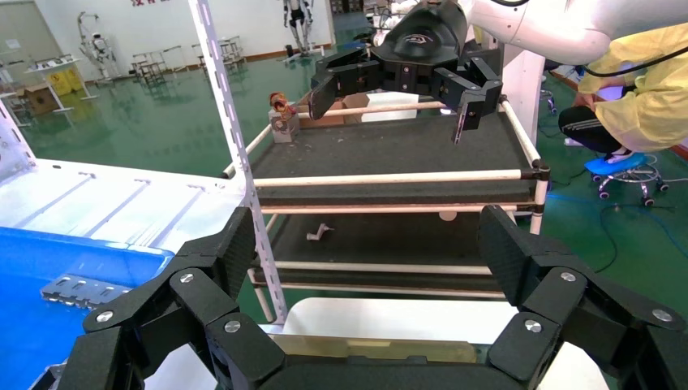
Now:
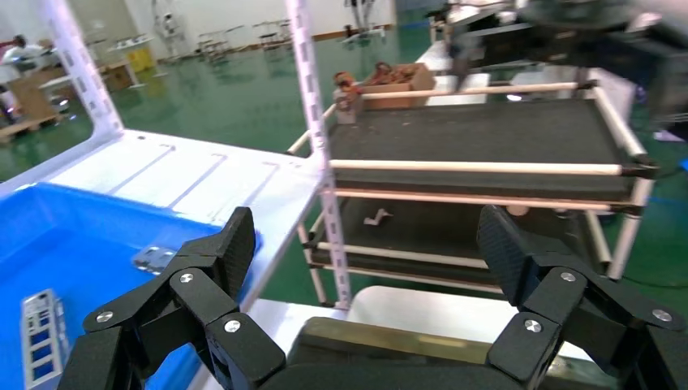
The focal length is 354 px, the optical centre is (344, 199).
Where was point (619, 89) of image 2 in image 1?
[526, 102]
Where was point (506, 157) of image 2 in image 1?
[430, 167]
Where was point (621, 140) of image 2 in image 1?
[523, 147]
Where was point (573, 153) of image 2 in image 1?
[487, 161]
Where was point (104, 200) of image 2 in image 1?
[11, 233]
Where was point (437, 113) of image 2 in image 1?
[369, 129]
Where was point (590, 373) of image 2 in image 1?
hidden
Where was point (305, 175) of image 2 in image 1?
[229, 195]
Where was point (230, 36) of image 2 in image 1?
[166, 57]
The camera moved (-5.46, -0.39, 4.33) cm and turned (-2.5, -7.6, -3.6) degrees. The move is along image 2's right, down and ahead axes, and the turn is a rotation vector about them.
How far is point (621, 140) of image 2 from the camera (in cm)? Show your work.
In image 1: (523, 147)
Lens distortion: small
Corrected for the turn = (523, 147) rotated by (2.5, 7.6, 3.6) degrees = (592, 140)
Shift in x = 592 − 621 = -29 px
Pixels from centre = 592 − 344 = 248 px
Depth = (focal length × move right − pixels from centre × move ahead) / shift = (354 × (-5.46) − 248 × 4.33) / (-29) = (-1932.84 − 1073.84) / (-29) = -3006.68 / (-29) = 103.7 cm
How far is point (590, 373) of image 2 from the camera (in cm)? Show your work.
In image 1: hidden, so can't triangulate
Estimated depth ≈ 54.2 cm
